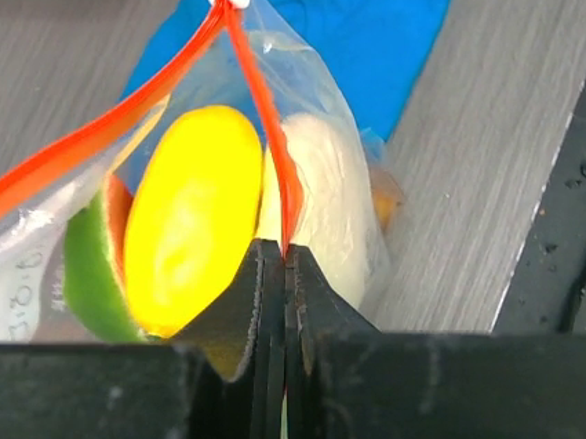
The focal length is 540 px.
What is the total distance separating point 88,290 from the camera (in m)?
0.23

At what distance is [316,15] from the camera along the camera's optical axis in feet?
1.34

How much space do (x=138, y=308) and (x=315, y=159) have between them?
0.322 ft

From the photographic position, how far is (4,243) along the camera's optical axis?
7.89 inches

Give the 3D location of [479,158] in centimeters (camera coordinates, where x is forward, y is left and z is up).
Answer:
(37.6, -13.0, 4.3)

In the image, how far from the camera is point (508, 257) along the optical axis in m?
0.36

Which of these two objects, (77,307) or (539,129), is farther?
(539,129)

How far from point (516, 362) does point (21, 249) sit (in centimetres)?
20.7

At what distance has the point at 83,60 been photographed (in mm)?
485

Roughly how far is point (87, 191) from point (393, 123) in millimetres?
238

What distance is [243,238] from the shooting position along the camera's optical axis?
0.23 m

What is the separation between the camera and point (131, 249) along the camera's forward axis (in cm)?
23.3

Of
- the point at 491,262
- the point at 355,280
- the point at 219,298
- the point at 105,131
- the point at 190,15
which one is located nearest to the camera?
the point at 219,298

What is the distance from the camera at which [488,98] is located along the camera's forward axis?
38.1 cm

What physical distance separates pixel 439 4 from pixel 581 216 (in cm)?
18.0

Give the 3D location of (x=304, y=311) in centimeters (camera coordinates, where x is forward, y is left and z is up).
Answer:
(9.8, -0.2, -1.6)

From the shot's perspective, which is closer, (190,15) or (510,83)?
(510,83)

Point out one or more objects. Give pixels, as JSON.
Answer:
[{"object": "orange-red zipper strip", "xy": [272, 130]}]
